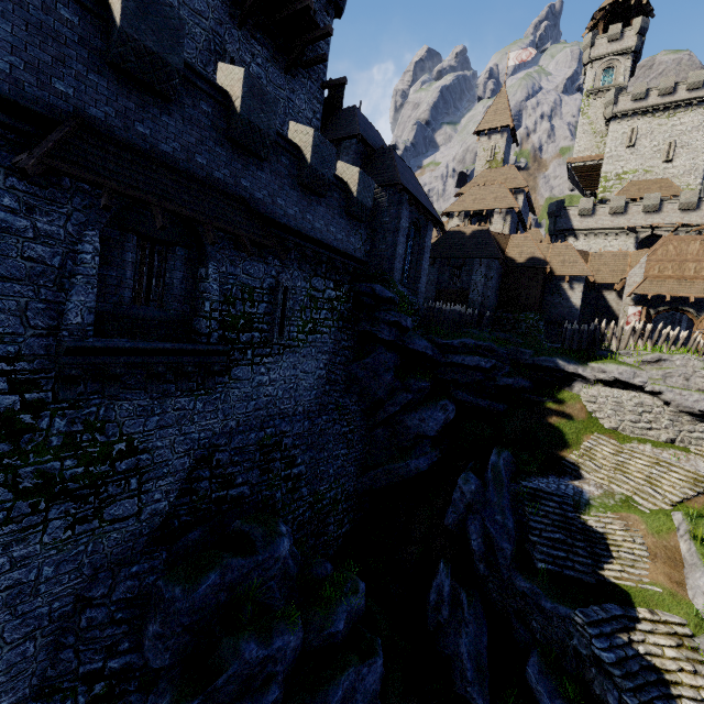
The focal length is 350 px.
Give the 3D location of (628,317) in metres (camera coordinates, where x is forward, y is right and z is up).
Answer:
(27.64, 21.72, 2.72)

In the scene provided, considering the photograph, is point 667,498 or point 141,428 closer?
point 141,428

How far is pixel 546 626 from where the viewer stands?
12883 mm

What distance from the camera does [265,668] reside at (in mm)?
9359

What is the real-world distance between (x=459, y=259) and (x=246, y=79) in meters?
22.7

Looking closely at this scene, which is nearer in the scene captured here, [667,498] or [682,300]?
[667,498]

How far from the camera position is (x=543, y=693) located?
37.9 feet

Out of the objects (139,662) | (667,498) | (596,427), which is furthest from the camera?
(596,427)

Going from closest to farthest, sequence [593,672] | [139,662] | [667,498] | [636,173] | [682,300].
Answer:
[139,662] < [593,672] < [667,498] < [682,300] < [636,173]

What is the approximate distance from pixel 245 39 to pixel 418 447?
21701 millimetres

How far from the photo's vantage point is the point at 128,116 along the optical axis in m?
7.90

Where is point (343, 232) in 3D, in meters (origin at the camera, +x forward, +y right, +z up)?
(15.18, -0.36, 5.15)

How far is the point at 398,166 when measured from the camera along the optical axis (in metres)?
20.0

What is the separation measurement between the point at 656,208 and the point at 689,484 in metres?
35.4

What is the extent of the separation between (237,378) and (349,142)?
1602cm

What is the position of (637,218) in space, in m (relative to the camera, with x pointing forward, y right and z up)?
(39.06, 31.68, 14.83)

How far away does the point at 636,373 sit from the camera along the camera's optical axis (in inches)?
829

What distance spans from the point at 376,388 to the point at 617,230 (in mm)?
39564

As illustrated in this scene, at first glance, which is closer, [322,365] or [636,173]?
[322,365]

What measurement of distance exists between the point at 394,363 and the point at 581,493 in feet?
36.0

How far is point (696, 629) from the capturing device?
12023 mm

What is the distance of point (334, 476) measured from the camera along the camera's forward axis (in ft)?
55.2

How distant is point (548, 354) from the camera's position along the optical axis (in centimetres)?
2261
